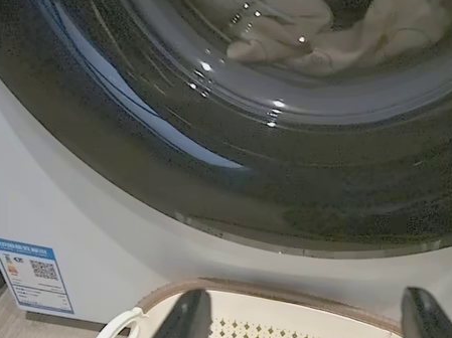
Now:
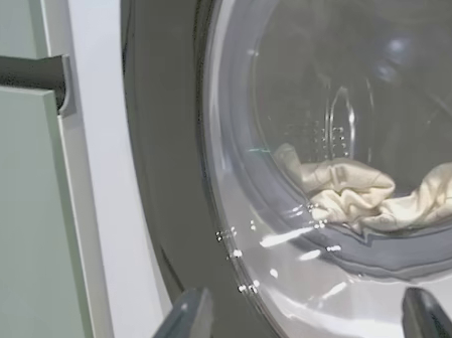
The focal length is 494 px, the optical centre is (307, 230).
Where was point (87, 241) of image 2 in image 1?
out of view
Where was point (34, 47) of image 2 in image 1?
out of view
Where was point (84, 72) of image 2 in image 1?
out of view
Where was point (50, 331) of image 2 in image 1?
out of view
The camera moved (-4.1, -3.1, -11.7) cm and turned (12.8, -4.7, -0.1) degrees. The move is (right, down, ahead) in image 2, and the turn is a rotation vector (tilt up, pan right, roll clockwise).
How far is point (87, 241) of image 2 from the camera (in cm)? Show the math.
Same point in image 1: out of view, so can't triangulate
Depth ≈ 54.4 cm
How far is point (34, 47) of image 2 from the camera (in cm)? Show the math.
Same point in image 1: out of view, so can't triangulate
Depth ≈ 43.6 cm
